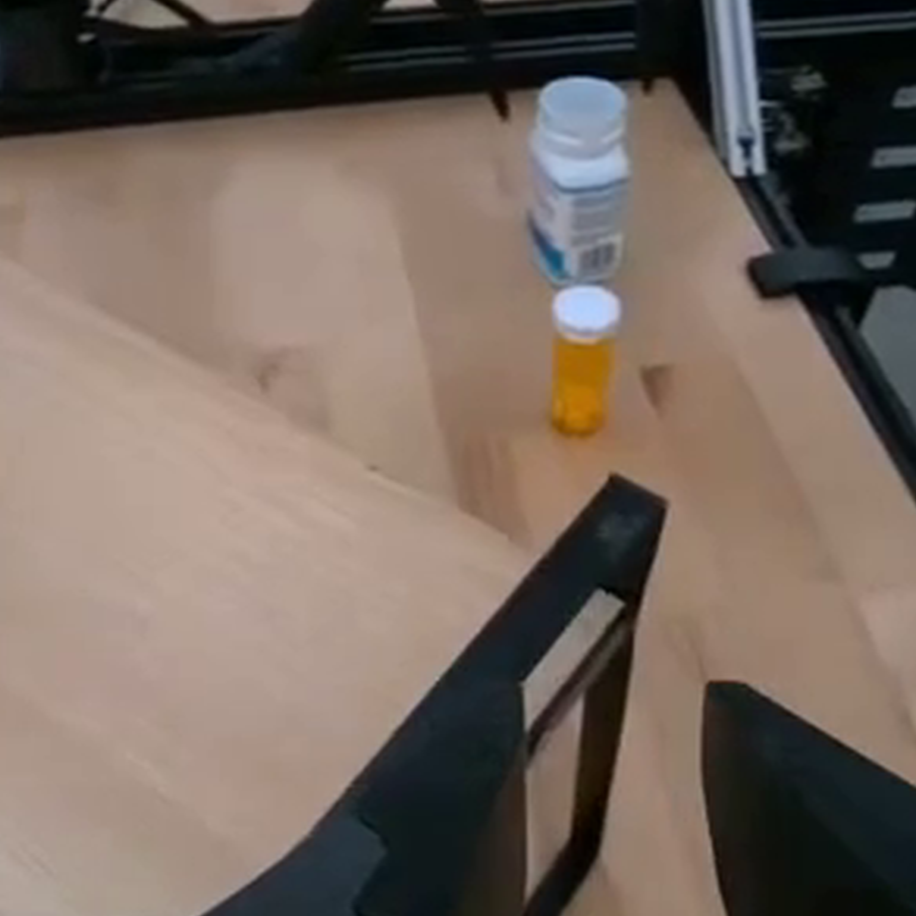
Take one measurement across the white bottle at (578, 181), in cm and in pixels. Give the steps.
True size: about 4.3 cm
Edges: (534, 181), (628, 181)
Size in pixels = 628 - 534 = 94 px
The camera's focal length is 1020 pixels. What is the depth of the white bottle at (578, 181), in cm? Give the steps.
Distance = focal length * true size / size in pixels = 1020 * 4.3 / 94 = 46.7 cm
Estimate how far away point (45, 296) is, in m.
0.266
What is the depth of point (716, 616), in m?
0.387
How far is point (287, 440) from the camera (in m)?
0.238
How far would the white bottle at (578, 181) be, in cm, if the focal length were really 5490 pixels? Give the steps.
Distance = focal length * true size / size in pixels = 5490 * 4.3 / 94 = 251.1 cm
